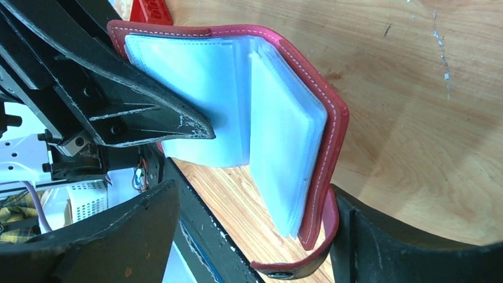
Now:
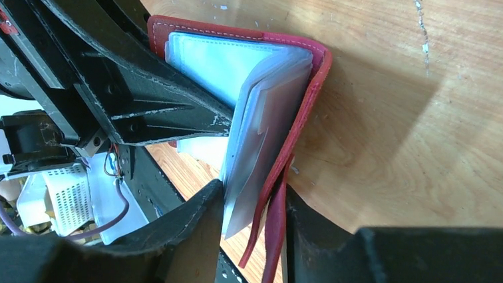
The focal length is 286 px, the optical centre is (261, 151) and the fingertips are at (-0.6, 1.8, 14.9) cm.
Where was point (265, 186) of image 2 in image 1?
[314, 190]
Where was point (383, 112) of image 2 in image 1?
[410, 129]
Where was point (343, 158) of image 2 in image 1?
[373, 168]
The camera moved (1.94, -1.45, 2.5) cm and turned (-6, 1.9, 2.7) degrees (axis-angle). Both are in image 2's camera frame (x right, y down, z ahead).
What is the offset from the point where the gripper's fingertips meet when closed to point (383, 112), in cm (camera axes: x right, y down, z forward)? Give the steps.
Same point in image 1: (410, 129)
Lens distortion: small
Corrected for the turn = (410, 129) rotated by (6, -1.9, -2.7) degrees = (398, 92)
Disparity in y = 92 - 112 = -20 px
Pixels from centre = 92 - 151 = -59 px
Depth = (focal length * move down - pixels from centre * move ahead) / disparity = (286 * (-1.45) - (-59) * 2.5) / (-20) = (-414.7 - (-147.5)) / (-20) = -267.2 / (-20) = 13.4 cm
Right of the camera = (x - centre x) * depth / focal length = (383 - 261) * 13.4 / 286 = 5.7 cm
Down from the camera = (y - centre y) * depth / focal length = (112 - 151) * 13.4 / 286 = -1.8 cm
From the fingertips = (right, down, depth) - fingertips = (5.7, -1.8, 13.4) - (-0.6, 1.8, 14.9) = (6.3, -3.6, -1.5) cm
Would the fingertips close on that exact spot? no
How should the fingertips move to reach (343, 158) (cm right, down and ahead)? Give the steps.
Same point in image 1: (373, 168)
Lens distortion: small
Corrected for the turn = (373, 168) rotated by (6, -1.9, -2.7) degrees = (362, 133)
Disparity in y = 133 - 158 = -25 px
Pixels from centre = 133 - 151 = -18 px
Depth = (focal length * move down - pixels from centre * move ahead) / disparity = (286 * (-1.45) - (-18) * 2.5) / (-25) = (-414.7 - (-45)) / (-25) = -369.7 / (-25) = 14.8 cm
Right of the camera = (x - centre x) * depth / focal length = (343 - 261) * 14.8 / 286 = 4.2 cm
Down from the camera = (y - centre y) * depth / focal length = (158 - 151) * 14.8 / 286 = 0.4 cm
From the fingertips = (right, down, depth) - fingertips = (4.2, 0.4, 14.8) - (-0.6, 1.8, 14.9) = (4.8, -1.4, -0.1) cm
Would the fingertips close on that exact spot? maybe
